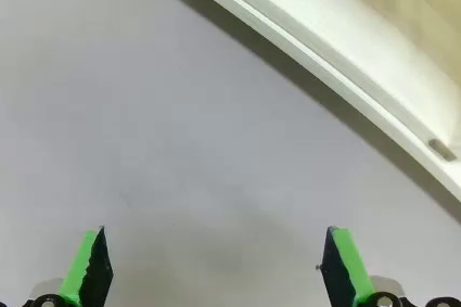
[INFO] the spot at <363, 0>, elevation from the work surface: 7 centimetres
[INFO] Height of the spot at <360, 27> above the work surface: 7 centimetres
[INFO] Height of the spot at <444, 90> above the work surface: 7 centimetres
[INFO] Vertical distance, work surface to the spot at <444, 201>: 0 centimetres
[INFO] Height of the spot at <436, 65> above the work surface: 7 centimetres
